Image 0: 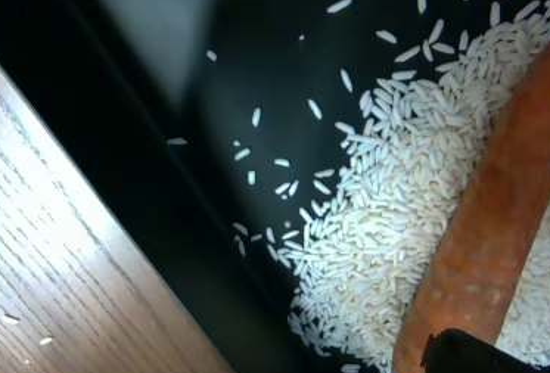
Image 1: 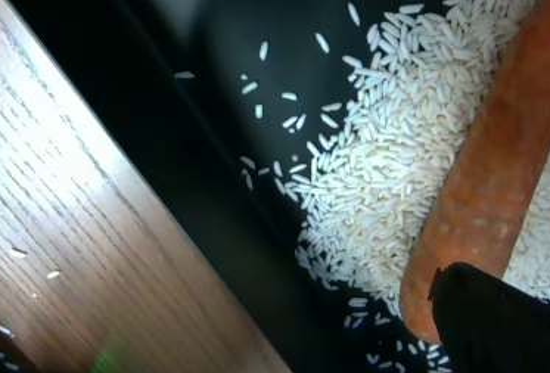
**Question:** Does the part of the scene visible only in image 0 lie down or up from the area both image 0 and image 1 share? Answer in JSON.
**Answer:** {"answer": "up"}

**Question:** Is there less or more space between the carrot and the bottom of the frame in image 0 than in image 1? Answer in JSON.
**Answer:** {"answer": "less"}

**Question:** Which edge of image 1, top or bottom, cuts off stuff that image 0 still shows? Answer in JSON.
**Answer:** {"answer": "top"}

